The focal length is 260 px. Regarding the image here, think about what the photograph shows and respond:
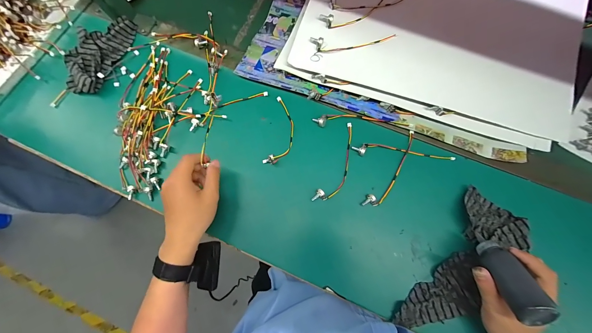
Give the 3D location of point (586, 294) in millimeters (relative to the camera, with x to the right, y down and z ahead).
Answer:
(645, 284, 569)

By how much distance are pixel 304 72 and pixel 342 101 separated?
3.58 inches

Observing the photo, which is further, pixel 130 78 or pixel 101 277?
pixel 101 277

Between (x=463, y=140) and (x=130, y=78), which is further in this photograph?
(x=130, y=78)

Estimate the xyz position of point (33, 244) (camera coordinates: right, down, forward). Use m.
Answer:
(-1.415, 0.420, 1.384)

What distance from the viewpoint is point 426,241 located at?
1.411 ft

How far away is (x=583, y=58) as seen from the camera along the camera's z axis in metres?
0.475

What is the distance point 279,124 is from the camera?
18.95 inches

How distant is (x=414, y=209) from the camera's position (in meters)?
0.446

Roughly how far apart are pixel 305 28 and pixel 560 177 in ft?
1.695

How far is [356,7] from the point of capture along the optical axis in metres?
0.499

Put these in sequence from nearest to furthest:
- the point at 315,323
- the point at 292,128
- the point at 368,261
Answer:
1. the point at 315,323
2. the point at 368,261
3. the point at 292,128

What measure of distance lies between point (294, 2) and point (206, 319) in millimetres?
1187

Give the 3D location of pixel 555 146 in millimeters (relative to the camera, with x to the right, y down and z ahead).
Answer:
(453, -35, 448)

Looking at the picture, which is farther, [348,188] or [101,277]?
[101,277]

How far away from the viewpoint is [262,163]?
47.0 centimetres

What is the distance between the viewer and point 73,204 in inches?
39.97

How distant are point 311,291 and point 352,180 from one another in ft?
0.651

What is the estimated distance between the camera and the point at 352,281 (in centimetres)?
42.6

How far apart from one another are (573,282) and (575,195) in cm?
29.4

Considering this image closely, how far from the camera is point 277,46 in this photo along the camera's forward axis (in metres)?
0.535

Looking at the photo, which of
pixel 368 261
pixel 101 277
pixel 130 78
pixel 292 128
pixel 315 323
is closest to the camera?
pixel 315 323

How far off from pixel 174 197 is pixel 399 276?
37.0cm
